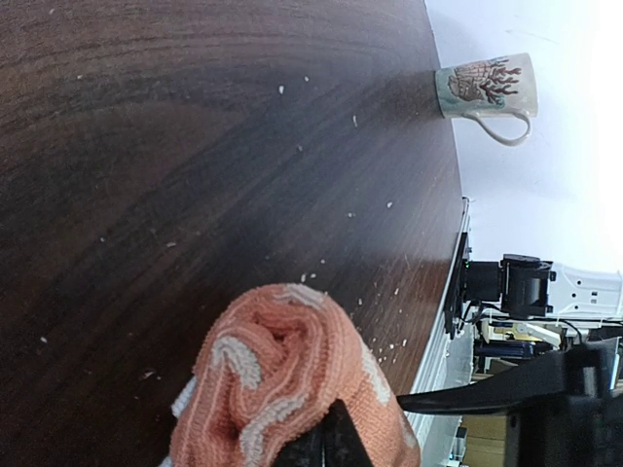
In the depth comparison of the point at (275, 69) and the point at (414, 36), the closer one is the point at (275, 69).
Comparing how far the point at (316, 88) and the point at (40, 192) are from the camera, the nearer is the point at (40, 192).
Between the point at (150, 92) and the point at (375, 383), the object deeper in the scene is the point at (375, 383).
Going straight from the point at (375, 383) to the point at (414, 36) covers 0.368 m.
From where the picture was taken, the point at (194, 364) is about 0.088 m away.
From the point at (275, 69) to the point at (316, 88) it is 0.030 m.
The direct distance between the point at (194, 364) and the point at (150, 92) works out to 0.079 m.
